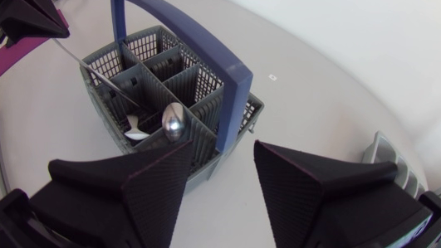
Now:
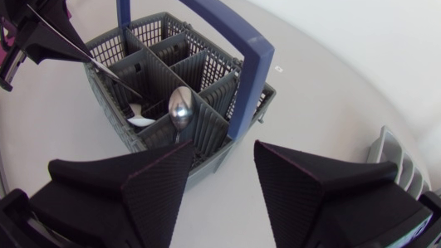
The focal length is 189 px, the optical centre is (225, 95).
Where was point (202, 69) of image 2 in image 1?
[195, 81]
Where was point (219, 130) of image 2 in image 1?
[209, 143]
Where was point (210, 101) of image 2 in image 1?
[202, 114]
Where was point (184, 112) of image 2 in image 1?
[177, 125]
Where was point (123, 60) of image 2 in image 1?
[120, 74]
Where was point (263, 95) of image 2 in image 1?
[252, 108]
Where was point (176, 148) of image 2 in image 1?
on the gripper
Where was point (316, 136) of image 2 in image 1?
[308, 143]
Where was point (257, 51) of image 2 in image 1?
[234, 79]
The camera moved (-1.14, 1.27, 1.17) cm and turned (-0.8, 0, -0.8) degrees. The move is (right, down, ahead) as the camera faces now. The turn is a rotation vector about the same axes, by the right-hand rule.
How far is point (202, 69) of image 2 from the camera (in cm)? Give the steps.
In image 1: (195, 81)
Lens distortion: small
Without the rotation = (195, 81) rotated by (0.8, 0, 0.8) degrees = (195, 78)
Disparity in y = 78 - 69 = 9 px, too small to triangulate
Depth by eye ~ 26.0 cm
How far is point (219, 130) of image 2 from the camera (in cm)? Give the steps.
In image 1: (209, 143)
Lens distortion: small
Without the rotation = (209, 143) rotated by (0.8, 0, 0.8) degrees = (208, 140)
Disparity in x = 208 - 219 = -11 px
Pixels from centre = 208 - 225 = -17 px
Depth = (focal length * move right - pixels from centre * move ahead) / disparity = (189 * (-1.14) - (-17) * 1.17) / (-11) = (-215.46 - (-19.89)) / (-11) = -195.57 / (-11) = 17.8 cm
